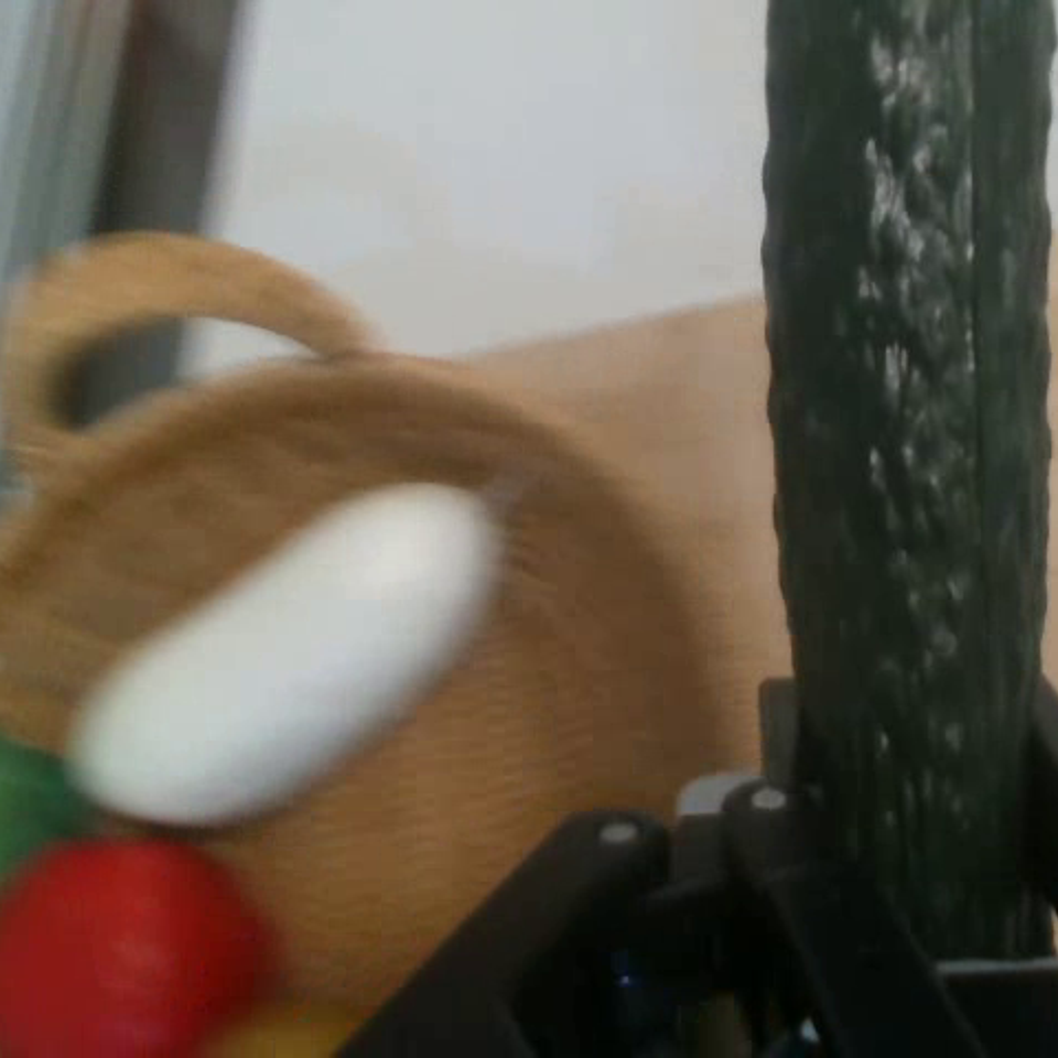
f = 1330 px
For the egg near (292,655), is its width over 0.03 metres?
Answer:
yes
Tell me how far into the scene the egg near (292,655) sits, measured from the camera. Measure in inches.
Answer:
14.5 inches
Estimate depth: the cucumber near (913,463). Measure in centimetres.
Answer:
14.2 centimetres
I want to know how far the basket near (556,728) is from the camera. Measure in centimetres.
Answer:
39.5 centimetres
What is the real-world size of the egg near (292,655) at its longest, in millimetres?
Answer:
133 millimetres
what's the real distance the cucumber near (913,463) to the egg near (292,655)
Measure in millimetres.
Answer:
263 millimetres
